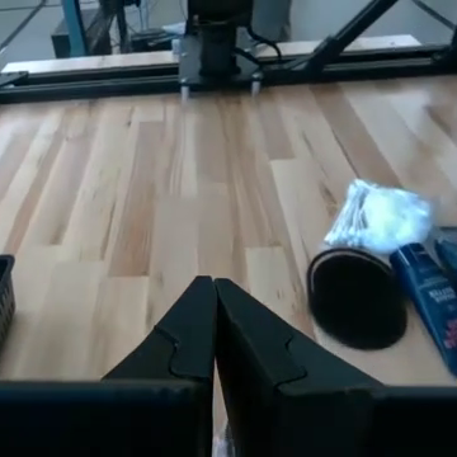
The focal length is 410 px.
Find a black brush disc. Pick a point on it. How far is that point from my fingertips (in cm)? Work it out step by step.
Where the fingertips would meet: pixel (212, 304), depth ~ 11.0 cm
Black brush disc: pixel (358, 311), depth ~ 32.1 cm
Forward = object depth - fingertip depth = 32.1 - 11.0 = 21.1 cm
Right of the fingertips ~ 13.5 cm
Down from the fingertips ~ 4.3 cm
Total distance = sqrt(forward**2 + right**2 + down**2) = sqrt(21.1**2 + 13.5**2 + 4.3**2) = 25.4 cm
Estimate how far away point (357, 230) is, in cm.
37.8
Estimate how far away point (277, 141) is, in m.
0.519
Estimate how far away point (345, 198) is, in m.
0.427
